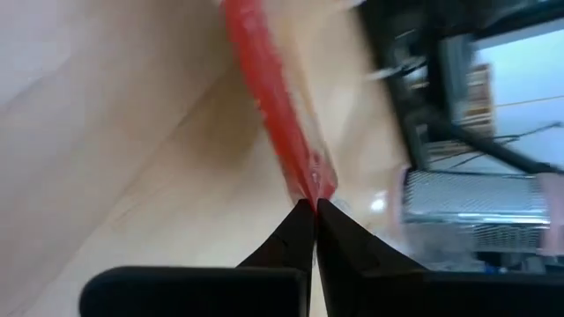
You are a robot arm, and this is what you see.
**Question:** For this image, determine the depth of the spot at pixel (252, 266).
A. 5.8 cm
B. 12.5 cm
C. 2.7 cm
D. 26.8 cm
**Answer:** A.

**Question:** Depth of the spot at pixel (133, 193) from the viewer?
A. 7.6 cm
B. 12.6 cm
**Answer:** B.

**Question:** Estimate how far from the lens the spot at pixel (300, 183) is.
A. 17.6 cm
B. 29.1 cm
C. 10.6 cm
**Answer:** C.

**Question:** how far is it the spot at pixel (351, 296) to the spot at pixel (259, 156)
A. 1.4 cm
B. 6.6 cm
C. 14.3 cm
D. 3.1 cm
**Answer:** C.

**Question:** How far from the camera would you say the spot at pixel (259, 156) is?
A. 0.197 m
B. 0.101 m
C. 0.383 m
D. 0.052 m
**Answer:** A.

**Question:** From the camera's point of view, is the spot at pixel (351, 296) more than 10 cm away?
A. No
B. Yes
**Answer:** A.

